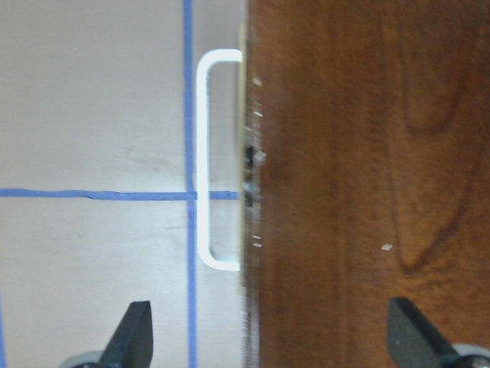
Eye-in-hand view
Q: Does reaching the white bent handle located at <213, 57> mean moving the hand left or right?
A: Going by the photo, left.
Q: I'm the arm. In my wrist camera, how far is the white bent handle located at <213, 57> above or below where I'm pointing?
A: Moving 5.9 in up aligns it.
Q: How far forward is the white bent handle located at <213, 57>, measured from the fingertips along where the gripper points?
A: Something like 11.4 in.
